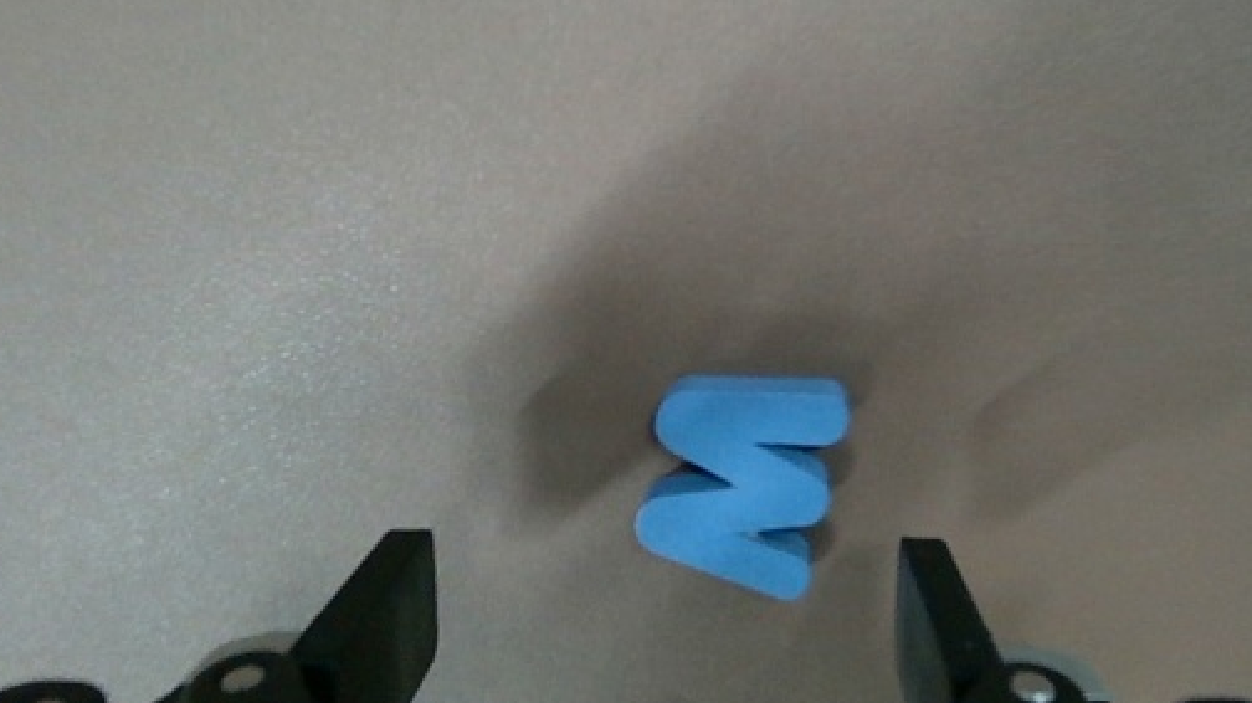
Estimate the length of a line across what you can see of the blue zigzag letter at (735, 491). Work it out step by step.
Actual size ~ 3.6 cm
Endpoints: (716, 575), (762, 379)
Size in the image = sqrt((762 - 716)**2 + (575 - 379)**2) = 201 px
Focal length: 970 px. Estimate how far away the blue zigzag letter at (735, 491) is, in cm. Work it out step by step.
Distance = focal length * actual size / size in the image = 970 * 3.6 / 201 = 17.4 cm
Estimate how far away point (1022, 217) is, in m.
0.158
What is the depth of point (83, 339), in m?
0.167
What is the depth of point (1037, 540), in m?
0.170
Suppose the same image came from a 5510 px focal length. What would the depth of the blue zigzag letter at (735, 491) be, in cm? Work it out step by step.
Distance = focal length * actual size / size in the image = 5510 * 3.6 / 201 = 98.7 cm
